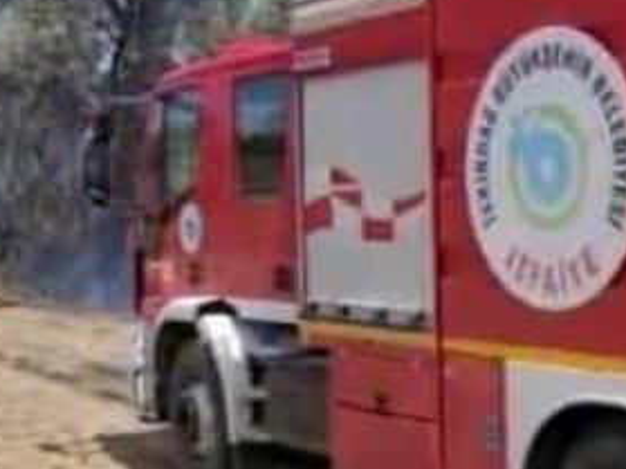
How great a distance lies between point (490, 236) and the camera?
6.70 m

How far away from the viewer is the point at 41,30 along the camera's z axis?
107ft

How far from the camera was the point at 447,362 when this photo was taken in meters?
7.07

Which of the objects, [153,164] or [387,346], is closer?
[387,346]

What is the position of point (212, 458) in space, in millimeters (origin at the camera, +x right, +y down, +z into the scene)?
(-557, 1238, 9784)

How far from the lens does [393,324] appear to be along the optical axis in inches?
295

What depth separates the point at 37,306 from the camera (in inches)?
963

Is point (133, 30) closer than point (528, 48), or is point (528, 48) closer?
point (528, 48)

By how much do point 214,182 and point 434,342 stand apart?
303 centimetres

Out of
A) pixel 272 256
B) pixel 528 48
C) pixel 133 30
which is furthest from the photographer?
pixel 133 30

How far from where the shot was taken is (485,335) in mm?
6793

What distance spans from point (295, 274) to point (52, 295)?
818 inches

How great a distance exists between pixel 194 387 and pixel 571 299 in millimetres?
4177

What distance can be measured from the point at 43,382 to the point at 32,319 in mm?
6640

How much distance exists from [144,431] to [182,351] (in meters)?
2.07

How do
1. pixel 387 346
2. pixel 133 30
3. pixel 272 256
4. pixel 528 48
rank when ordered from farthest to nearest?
pixel 133 30, pixel 272 256, pixel 387 346, pixel 528 48

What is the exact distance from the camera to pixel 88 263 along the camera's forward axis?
32031mm

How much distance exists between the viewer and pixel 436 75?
7.02 metres

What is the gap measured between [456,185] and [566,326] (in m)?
0.89

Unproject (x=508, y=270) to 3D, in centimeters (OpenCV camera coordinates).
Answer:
(73, 13, 660)

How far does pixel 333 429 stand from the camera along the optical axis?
8.18m

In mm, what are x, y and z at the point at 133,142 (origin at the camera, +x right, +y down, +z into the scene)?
(-1094, -560, 10855)

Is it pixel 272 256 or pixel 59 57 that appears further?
pixel 59 57
